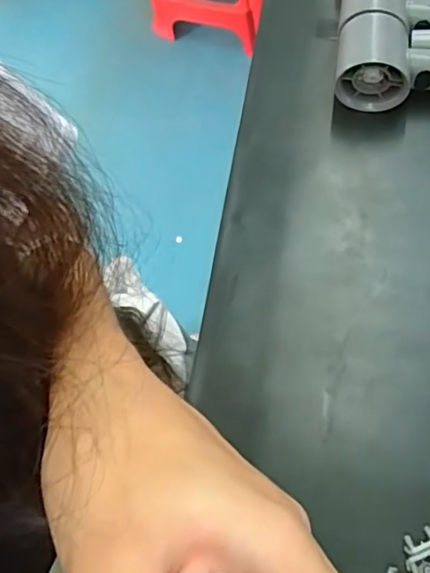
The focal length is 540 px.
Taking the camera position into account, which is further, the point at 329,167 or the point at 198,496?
the point at 329,167

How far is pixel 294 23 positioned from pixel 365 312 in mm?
276

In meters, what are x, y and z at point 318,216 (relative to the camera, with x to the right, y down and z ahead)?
(0.075, -0.051, 0.383)

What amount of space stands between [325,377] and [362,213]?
117 millimetres

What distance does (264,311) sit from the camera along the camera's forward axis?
1.212 ft

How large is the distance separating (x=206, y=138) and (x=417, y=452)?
1316mm

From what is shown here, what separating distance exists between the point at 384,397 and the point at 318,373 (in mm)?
42

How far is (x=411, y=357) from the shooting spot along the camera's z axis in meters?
0.341

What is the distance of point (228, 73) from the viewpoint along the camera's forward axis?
1.423 meters

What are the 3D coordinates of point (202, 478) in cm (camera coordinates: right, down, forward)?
(-0.2, 5.2, 16.5)

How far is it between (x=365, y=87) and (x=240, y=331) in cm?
21.2

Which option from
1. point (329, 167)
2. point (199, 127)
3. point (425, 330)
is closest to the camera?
point (425, 330)

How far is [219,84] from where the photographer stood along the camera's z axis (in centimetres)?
145.1

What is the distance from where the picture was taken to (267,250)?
0.383 m

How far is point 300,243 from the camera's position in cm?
37.9

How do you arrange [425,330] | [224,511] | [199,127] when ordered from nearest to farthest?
[224,511]
[425,330]
[199,127]

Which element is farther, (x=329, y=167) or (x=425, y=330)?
(x=329, y=167)

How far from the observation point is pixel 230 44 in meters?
1.392

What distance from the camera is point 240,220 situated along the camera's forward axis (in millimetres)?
399

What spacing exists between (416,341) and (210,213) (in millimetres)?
1258

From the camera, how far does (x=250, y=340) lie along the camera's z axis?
1.202 ft

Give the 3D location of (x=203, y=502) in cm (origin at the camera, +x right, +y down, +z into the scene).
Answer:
(-0.2, 5.7, 16.0)

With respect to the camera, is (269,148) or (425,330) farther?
(269,148)
